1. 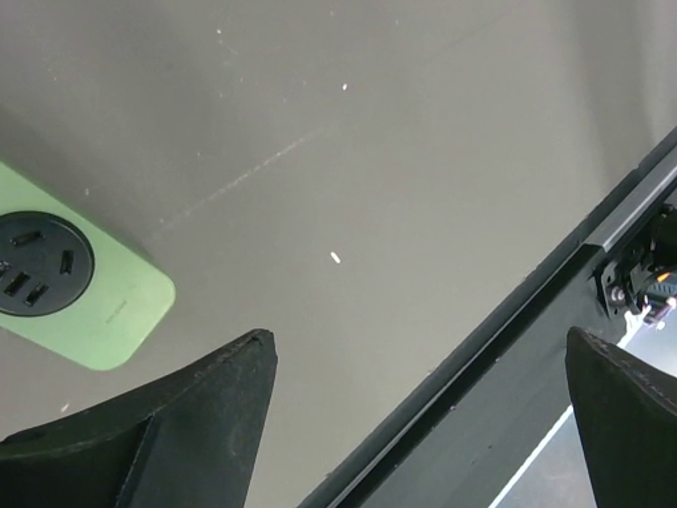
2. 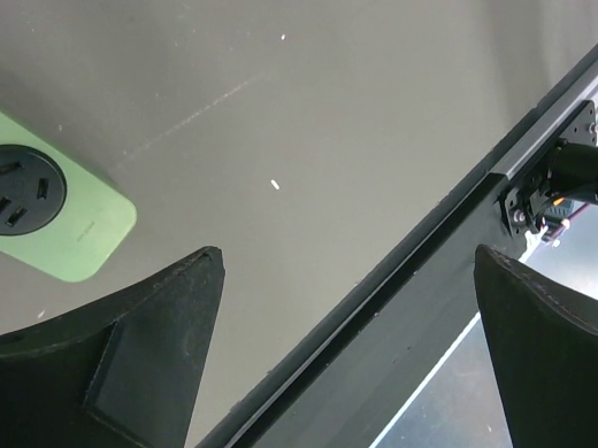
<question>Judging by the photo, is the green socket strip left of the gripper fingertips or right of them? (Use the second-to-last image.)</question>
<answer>left</answer>
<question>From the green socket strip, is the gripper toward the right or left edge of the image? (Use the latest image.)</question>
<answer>right</answer>
